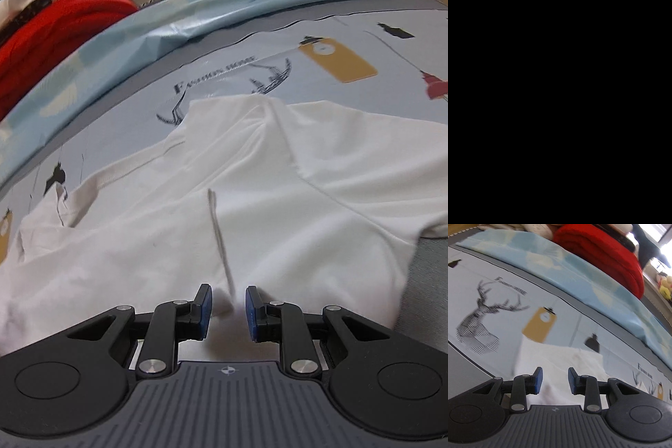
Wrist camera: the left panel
lens-to-bed sheet at pixel x=404, y=55 distance (cm) = 24.0
lens-to-white T-shirt at pixel x=231, y=206 distance (cm) = 22.2
lens-to-surface at x=408, y=122 distance (cm) = 20.0
lens-to-surface at x=55, y=42 distance (cm) = 42.2
lens-to-surface at x=47, y=89 distance (cm) = 49.0
lens-to-surface at x=74, y=185 distance (cm) = 32.7
camera depth of the surface at x=57, y=222 (cm) = 30.1
